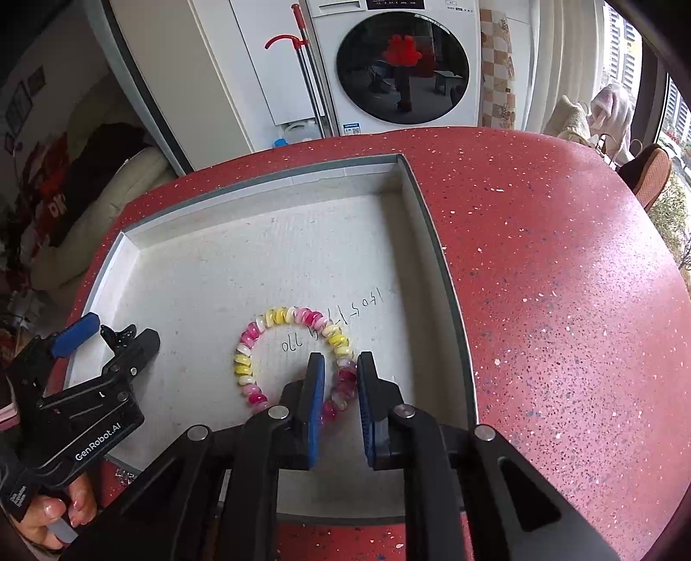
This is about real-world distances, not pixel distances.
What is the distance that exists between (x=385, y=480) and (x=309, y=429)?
0.06 m

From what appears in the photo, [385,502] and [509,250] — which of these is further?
[509,250]

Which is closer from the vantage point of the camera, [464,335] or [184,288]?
[464,335]

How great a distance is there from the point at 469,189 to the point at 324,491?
0.770 ft

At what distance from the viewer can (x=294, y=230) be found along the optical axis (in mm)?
194

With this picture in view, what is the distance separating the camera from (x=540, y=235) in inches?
6.12

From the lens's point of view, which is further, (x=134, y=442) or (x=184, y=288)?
(x=184, y=288)

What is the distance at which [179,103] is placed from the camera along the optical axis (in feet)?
1.86

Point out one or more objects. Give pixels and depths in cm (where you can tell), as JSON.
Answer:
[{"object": "tray floor", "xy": [346, 314], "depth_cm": 15.0}, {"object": "bracelet", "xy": [276, 317]}, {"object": "red speckled table", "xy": [562, 302], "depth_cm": 12.8}]

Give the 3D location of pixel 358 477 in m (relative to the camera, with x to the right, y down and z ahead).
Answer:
(0.010, 0.087, 0.105)

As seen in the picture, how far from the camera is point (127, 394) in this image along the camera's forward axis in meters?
0.10

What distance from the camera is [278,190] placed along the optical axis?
7.74 inches

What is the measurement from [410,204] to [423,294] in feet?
0.21

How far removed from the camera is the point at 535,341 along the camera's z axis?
122 millimetres

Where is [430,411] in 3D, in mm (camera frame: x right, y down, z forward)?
(44, 56, 114)

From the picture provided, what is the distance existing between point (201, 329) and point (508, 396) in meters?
0.19

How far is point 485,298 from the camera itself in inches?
5.59

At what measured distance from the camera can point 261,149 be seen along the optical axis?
84.1cm
